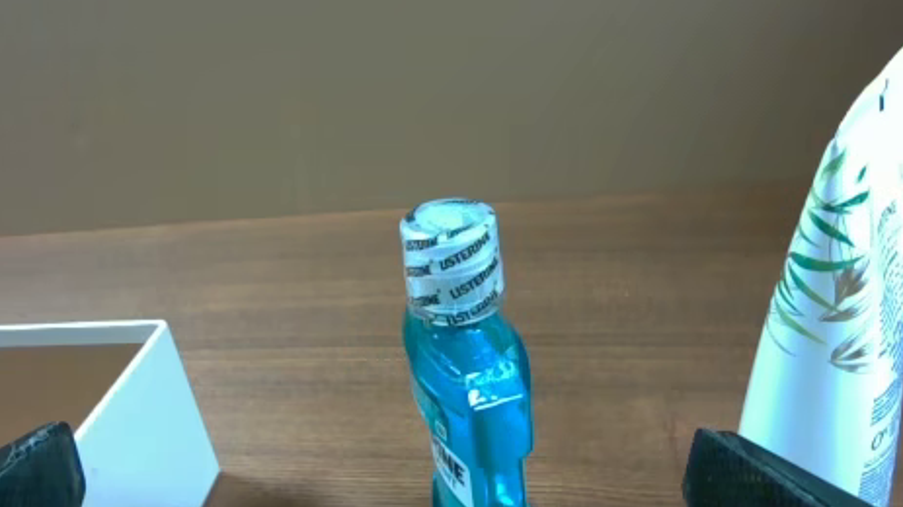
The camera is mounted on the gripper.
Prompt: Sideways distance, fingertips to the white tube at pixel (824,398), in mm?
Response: Right 114 mm

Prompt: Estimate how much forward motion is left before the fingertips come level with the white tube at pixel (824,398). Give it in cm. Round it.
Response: Approx. 6 cm

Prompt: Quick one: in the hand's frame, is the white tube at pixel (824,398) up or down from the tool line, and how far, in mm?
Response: Down 42 mm

